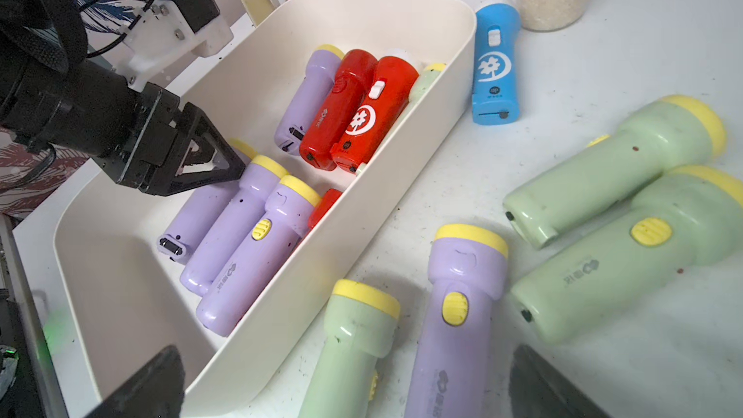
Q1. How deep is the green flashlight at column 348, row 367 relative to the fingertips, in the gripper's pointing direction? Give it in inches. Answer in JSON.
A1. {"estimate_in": 2.3}

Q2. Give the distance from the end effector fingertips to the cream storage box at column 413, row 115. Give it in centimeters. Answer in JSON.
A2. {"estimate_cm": 16.2}

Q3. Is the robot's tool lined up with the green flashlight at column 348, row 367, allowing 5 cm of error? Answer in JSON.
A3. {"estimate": false}

